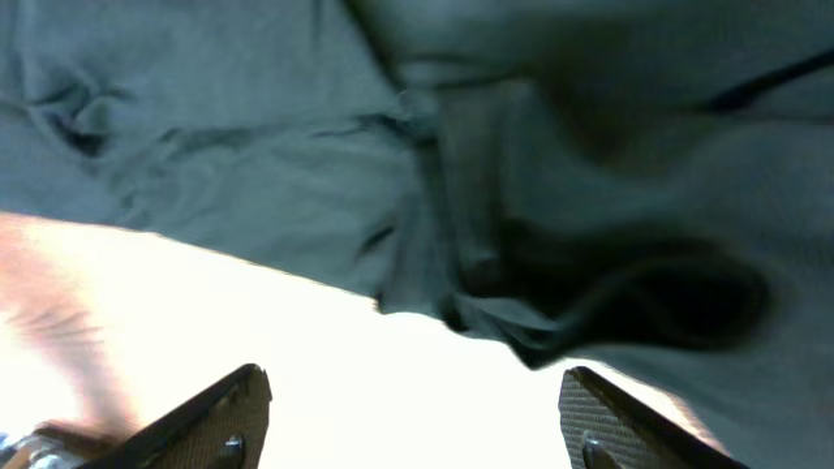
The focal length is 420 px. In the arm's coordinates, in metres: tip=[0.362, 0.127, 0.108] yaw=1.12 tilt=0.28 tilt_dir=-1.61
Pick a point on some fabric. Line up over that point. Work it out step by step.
Fabric: at (461, 156)
Spot straight below the gripper: (461, 241)
Error right in the image ≈ -0.003 m
Error up in the image ≈ 0.027 m
Image right, in the arm's axes = (cos(yaw), sin(yaw)) = (cos(1.12), sin(1.12)) = (0.436, 0.900)
Image up, in the arm's axes = (-sin(yaw), cos(yaw)) = (-0.900, 0.436)
Move = error right * image right + error up * image up = -0.003 * (0.436, 0.900) + 0.027 * (-0.900, 0.436) = (-0.026, 0.009) m
New position = tip + move = (0.362, 0.127) + (-0.026, 0.009) = (0.336, 0.136) m
Distance to move = sqrt((-0.026)^2 + 0.009^2) = 0.028 m
Lined up already (within 0.02 m)? 0.028 >= 0.02, so no
